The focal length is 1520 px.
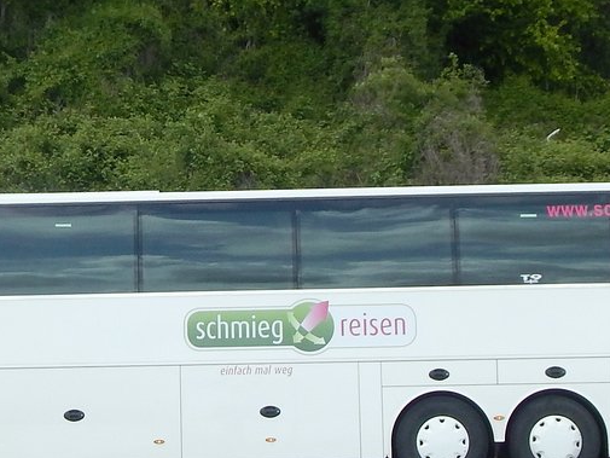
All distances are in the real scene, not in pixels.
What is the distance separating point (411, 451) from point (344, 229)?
282 centimetres

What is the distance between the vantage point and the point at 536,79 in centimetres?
3702

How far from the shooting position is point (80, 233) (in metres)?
18.5

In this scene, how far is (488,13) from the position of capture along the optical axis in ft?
118

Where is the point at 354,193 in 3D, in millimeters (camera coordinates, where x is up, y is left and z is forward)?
(428, -603, 18725)

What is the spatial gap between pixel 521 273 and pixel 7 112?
16.2m

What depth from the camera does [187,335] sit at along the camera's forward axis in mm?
18436

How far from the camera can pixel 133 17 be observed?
114 ft

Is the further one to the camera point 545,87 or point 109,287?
point 545,87

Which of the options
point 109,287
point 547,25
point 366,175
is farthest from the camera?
point 547,25

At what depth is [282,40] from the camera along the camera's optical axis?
35819 mm

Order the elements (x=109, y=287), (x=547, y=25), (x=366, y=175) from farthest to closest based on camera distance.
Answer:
(x=547, y=25)
(x=366, y=175)
(x=109, y=287)

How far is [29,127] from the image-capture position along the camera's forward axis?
30.1 m

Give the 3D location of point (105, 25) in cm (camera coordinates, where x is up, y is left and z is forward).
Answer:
(466, 458, 3487)

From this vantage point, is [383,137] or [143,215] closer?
[143,215]

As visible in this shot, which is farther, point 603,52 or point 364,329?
point 603,52

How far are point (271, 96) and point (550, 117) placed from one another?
6215mm

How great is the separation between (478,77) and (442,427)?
16.6 metres

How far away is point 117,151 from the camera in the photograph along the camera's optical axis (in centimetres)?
2927

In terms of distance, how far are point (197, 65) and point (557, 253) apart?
692 inches

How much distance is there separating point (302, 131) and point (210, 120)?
2.04 meters

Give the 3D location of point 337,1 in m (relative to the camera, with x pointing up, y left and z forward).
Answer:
(5.20, -0.74, 35.10)

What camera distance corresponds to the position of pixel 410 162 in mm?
30625
